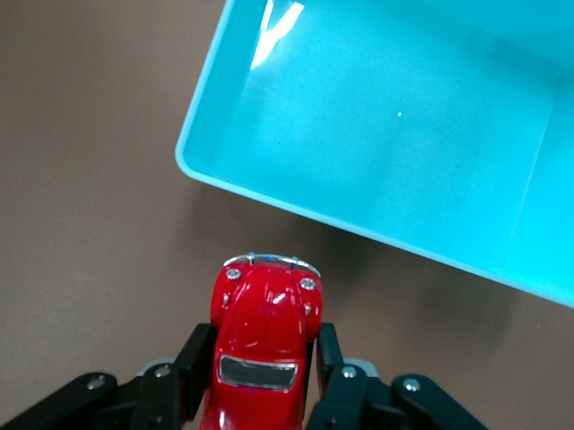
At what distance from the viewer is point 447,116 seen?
1.075ft

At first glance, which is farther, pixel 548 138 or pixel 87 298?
pixel 548 138

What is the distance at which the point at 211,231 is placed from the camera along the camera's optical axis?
0.297 meters

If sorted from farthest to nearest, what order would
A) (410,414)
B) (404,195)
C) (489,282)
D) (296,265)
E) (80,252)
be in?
1. (489,282)
2. (404,195)
3. (80,252)
4. (296,265)
5. (410,414)

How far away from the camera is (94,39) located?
279mm

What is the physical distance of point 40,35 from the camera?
0.273m

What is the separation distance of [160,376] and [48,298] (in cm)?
22.5

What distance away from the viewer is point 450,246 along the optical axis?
33.1 cm

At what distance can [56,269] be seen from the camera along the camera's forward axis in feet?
0.912

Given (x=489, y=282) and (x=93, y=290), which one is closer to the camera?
(x=93, y=290)

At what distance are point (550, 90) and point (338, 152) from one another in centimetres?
23.1

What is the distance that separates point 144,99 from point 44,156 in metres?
0.091

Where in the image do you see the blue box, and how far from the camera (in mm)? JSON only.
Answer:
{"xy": [386, 134], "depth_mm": 318}

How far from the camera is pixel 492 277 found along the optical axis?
0.761 ft

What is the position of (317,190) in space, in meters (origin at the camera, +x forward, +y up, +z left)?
(0.308, 0.023, -0.025)

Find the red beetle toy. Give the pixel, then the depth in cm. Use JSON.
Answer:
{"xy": [265, 327], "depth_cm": 13.0}

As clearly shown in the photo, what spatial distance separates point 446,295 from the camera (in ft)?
1.101

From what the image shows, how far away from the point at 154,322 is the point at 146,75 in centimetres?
20.7

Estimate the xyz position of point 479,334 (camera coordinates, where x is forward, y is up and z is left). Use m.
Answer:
(0.343, -0.118, -0.189)
